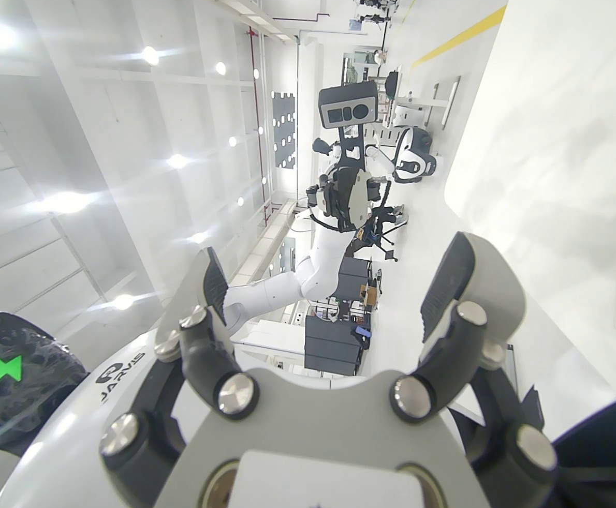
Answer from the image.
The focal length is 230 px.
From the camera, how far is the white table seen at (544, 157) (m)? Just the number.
0.29

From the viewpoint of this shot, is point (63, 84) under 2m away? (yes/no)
No.

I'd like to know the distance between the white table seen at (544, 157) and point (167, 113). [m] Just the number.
6.02

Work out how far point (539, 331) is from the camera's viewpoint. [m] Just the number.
0.99

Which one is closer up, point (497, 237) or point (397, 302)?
point (497, 237)

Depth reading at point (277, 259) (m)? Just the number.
7.76

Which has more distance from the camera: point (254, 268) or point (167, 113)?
point (254, 268)

